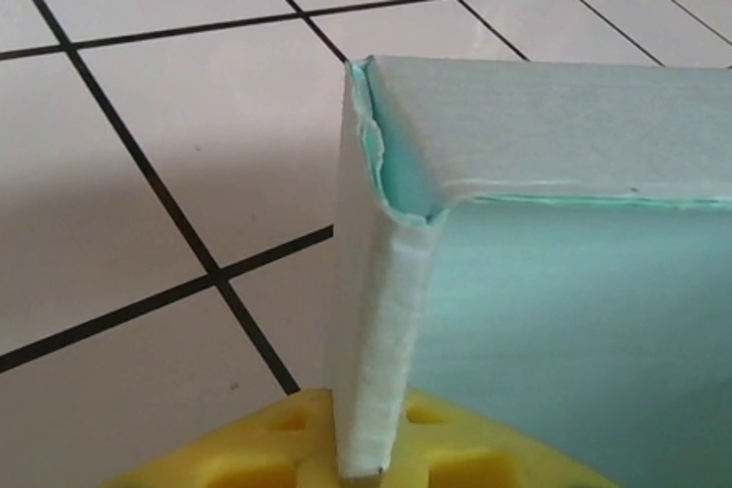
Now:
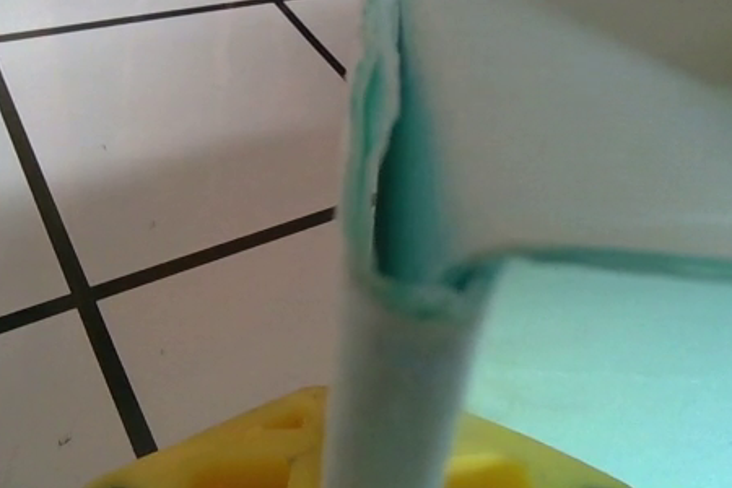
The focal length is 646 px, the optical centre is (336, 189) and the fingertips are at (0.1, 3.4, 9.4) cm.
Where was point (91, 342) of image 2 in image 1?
[234, 313]
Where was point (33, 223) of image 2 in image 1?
[161, 214]
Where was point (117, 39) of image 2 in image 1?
[184, 49]
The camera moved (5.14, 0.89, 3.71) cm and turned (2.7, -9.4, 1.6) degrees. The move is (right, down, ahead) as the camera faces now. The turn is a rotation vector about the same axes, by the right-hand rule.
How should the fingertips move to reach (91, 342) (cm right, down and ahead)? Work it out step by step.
Same point in image 1: (234, 313)
Lens distortion: small
With the camera's turn undone = (234, 313) rotated by (-2.7, 9.4, -1.6) degrees = (344, 345)
Disparity in x = 344 − 91 = 253 px
Pixels from centre = 344 − 336 = 8 px
Depth = (focal length × move right − pixels from centre × move ahead) / disparity = (646 × 5.14 − 8 × 3.71) / 253 = (3320.44 − 29.68) / 253 = 3290.76 / 253 = 13.0 cm
Right of the camera = (x − centre x) × depth / focal length = (91 − 336) × 13.0 / 646 = -4.9 cm
Down from the camera = (y − centre y) × depth / focal length = (342 − 189) × 13.0 / 646 = 3.1 cm
From the fingertips = (right, down, depth) − fingertips = (-4.9, 3.1, 13.0) − (0.1, 3.4, 9.4) = (-5.0, -0.3, 3.6) cm
Between the fingers? no
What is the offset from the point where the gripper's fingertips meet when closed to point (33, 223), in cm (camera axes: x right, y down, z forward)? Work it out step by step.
Same point in image 1: (161, 214)
Lens distortion: small
With the camera's turn undone = (161, 214) rotated by (-2.7, 9.4, -1.6) degrees = (272, 247)
Disparity in x = 272 − 33 = 239 px
Pixels from centre = 272 − 336 = -64 px
Depth = (focal length × move right − pixels from centre × move ahead) / disparity = (646 × 5.14 − (-64) × 3.71) / 239 = (3320.44 − (-237.44)) / 239 = 3557.88 / 239 = 14.9 cm
Right of the camera = (x − centre x) × depth / focal length = (33 − 336) × 14.9 / 646 = -7.0 cm
Down from the camera = (y − centre y) × depth / focal length = (223 − 189) × 14.9 / 646 = 0.8 cm
From the fingertips = (right, down, depth) − fingertips = (-7.0, 0.8, 14.9) − (0.1, 3.4, 9.4) = (-7.1, -2.6, 5.5) cm
Between the fingers? no
